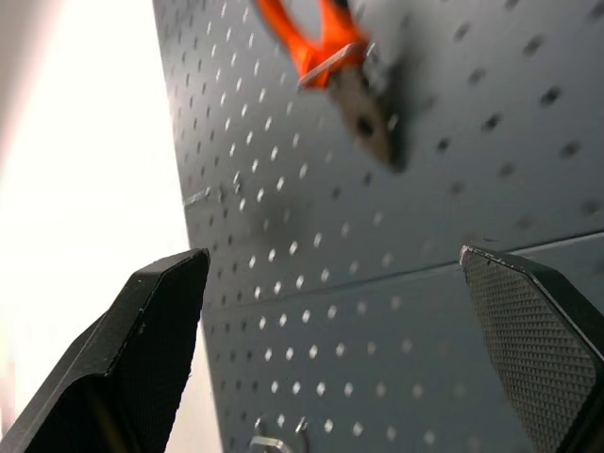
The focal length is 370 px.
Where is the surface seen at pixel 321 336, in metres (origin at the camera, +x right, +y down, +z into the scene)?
(0.015, 0.077, 0.265)

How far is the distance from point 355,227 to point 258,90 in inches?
5.94

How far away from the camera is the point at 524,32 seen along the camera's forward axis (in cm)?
17.6

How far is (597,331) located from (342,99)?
0.19 m

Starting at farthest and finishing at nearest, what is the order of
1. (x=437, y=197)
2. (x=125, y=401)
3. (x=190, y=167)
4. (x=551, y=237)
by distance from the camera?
(x=190, y=167) → (x=437, y=197) → (x=551, y=237) → (x=125, y=401)

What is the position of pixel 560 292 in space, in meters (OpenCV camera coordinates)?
(0.050, 0.012, 0.071)

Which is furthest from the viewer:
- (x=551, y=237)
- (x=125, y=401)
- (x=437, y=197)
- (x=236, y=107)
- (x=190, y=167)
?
(x=190, y=167)

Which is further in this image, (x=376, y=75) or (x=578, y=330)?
(x=376, y=75)

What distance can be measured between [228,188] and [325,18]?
17.2 centimetres

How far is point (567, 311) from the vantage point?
0.216 feet

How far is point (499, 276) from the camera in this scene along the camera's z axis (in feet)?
0.28

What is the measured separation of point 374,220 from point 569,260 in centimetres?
10.3

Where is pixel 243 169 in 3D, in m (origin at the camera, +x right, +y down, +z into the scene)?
(-0.049, -0.051, 0.325)

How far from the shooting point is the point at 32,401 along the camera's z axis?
55mm

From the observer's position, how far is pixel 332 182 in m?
0.26

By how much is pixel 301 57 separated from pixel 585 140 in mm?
154

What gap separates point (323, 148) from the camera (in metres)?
0.26

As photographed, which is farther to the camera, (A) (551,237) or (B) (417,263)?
(B) (417,263)

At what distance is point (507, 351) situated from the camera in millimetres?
82

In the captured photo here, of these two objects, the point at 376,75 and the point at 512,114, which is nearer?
the point at 512,114

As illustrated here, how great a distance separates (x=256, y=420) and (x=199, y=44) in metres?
0.36

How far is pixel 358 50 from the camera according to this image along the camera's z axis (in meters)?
0.21

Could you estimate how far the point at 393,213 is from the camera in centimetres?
22.4
